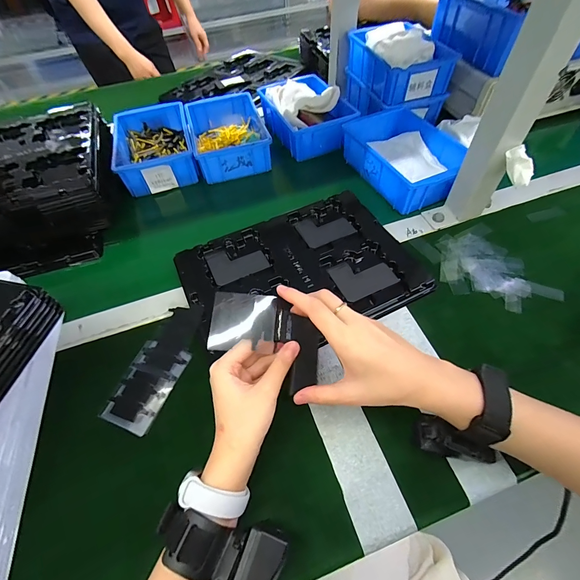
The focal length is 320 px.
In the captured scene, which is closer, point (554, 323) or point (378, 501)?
point (378, 501)

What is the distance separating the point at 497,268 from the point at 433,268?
0.292 ft

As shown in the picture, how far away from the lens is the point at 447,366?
0.907ft

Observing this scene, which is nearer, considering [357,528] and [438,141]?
[357,528]

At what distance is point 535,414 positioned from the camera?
0.270 metres

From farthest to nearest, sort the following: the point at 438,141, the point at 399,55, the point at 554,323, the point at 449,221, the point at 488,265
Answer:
the point at 399,55 → the point at 438,141 → the point at 449,221 → the point at 488,265 → the point at 554,323

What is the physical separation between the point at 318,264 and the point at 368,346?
0.620 ft

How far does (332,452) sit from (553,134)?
3.044 ft

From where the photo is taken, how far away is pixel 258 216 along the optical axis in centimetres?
65.8

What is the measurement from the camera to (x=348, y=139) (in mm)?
560

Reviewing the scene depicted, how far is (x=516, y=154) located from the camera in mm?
387

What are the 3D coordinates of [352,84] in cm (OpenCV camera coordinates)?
(13.8, -45.0, 69.4)

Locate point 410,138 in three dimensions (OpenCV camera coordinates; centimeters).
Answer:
(21.8, -27.4, 57.1)

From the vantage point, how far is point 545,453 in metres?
0.265

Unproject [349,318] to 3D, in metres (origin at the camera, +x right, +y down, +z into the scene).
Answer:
(0.052, 0.025, 0.278)

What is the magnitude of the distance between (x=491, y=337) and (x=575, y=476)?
0.161 meters

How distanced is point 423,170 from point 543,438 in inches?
17.72

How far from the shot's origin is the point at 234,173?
58.5 cm

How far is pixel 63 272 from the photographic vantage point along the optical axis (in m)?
0.552

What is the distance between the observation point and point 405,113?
578 millimetres

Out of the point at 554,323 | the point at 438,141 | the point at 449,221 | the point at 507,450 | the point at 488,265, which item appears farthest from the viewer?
the point at 438,141

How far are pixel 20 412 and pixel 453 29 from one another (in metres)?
0.897
